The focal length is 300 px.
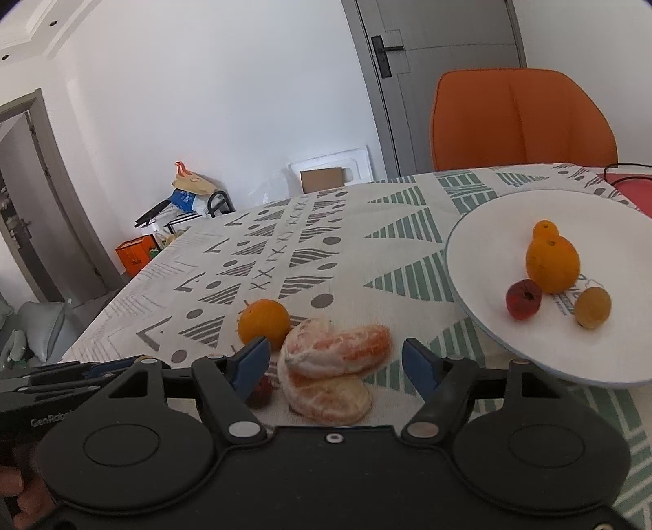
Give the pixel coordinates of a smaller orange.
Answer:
[546, 228]

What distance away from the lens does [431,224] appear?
291mm

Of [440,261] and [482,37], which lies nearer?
[440,261]

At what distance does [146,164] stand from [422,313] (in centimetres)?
222.9

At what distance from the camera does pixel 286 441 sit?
53mm

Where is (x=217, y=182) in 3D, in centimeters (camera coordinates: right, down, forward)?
(-74.5, -55.5, 178.4)

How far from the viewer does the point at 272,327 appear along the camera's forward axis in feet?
0.657

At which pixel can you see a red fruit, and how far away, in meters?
[523,299], 0.155 meters

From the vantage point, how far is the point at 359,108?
4.667ft

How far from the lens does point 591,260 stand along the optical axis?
0.177m

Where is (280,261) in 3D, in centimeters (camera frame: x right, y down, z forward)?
(-5.5, -0.7, 30.4)

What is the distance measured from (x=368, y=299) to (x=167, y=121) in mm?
1993

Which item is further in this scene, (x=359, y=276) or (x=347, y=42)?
(x=347, y=42)

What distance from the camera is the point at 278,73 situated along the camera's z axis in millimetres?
1361

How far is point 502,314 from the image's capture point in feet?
0.543

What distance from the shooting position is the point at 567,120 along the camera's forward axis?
48.0 cm

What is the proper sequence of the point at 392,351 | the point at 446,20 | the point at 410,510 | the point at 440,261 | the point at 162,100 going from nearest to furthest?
the point at 410,510, the point at 392,351, the point at 440,261, the point at 446,20, the point at 162,100

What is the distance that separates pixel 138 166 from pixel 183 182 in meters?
0.540

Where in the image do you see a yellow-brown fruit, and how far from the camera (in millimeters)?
(591, 306), 132 millimeters

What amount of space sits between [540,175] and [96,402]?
466 mm
